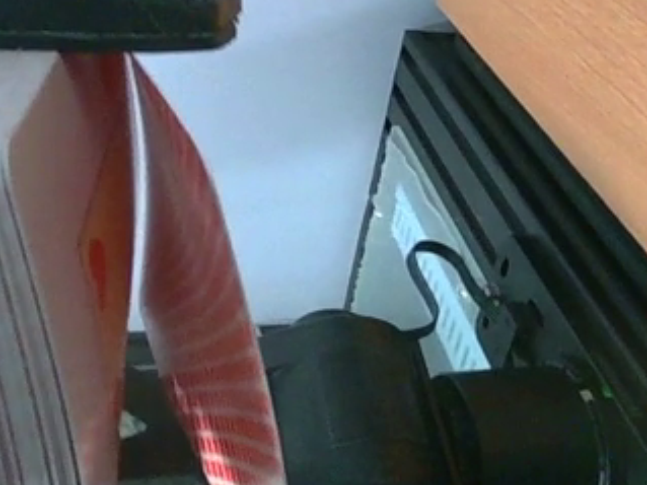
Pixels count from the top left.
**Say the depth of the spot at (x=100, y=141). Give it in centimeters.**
The depth is 9.4 centimeters.

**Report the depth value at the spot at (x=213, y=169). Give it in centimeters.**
The depth is 59.8 centimeters.

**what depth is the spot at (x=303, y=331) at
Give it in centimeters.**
29.9 centimeters or so.

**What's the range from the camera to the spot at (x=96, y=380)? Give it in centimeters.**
Estimated at 7.6 centimeters.

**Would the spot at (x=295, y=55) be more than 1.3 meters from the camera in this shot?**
Nope.

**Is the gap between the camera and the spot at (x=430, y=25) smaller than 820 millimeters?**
Yep.

